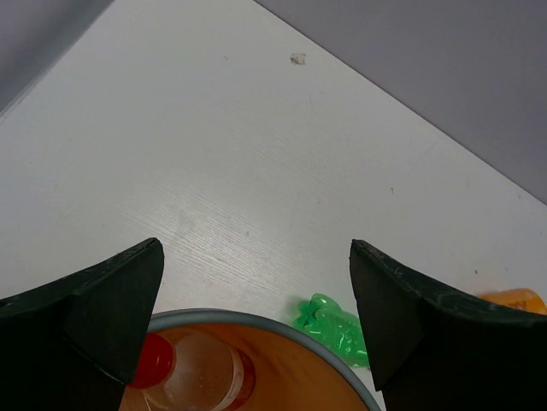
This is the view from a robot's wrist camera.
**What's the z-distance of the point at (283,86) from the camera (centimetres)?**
53.2 cm

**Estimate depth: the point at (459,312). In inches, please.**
2.7 in

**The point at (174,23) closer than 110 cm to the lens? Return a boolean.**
True

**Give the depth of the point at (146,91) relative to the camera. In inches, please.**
18.1 in

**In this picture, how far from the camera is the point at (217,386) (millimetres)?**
273 mm

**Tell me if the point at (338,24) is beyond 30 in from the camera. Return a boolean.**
False

